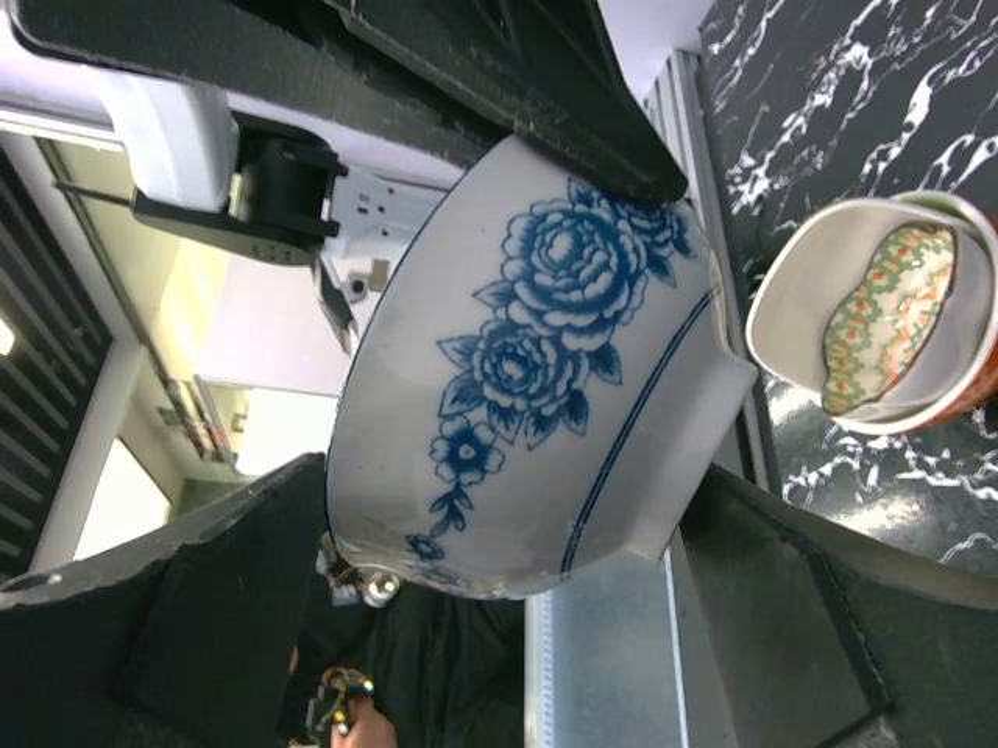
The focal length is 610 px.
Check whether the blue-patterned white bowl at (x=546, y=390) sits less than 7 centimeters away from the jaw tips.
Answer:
Yes
